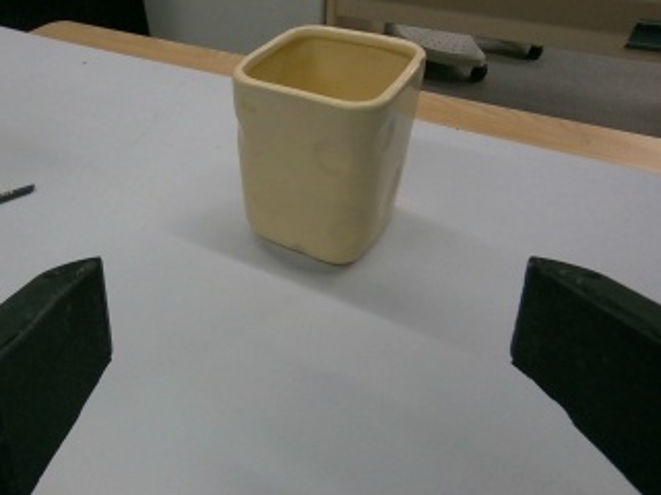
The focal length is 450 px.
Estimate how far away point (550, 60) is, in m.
1.83
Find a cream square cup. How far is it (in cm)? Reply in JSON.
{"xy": [327, 83], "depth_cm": 27.4}
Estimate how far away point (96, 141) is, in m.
0.38
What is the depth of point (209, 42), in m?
1.66
